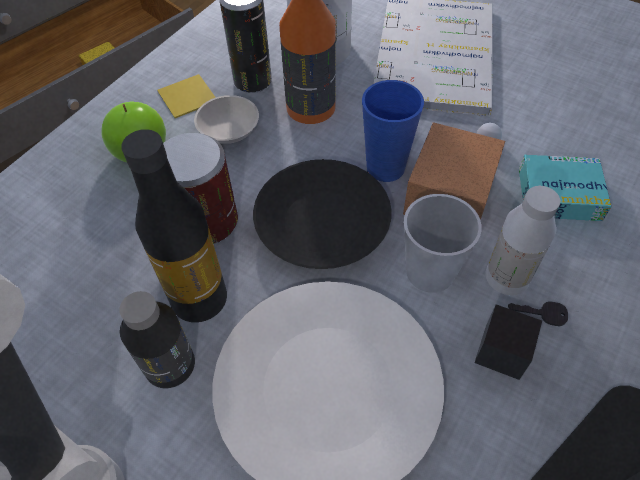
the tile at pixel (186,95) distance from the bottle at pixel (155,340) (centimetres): 41.8
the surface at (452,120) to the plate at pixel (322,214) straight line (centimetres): 23.0
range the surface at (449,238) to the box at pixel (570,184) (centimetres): 16.6
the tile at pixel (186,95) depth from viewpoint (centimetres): 81.3
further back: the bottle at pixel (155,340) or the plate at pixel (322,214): plate
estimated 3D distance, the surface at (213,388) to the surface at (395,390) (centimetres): 17.1
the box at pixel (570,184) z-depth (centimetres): 67.8
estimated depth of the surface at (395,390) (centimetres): 56.6
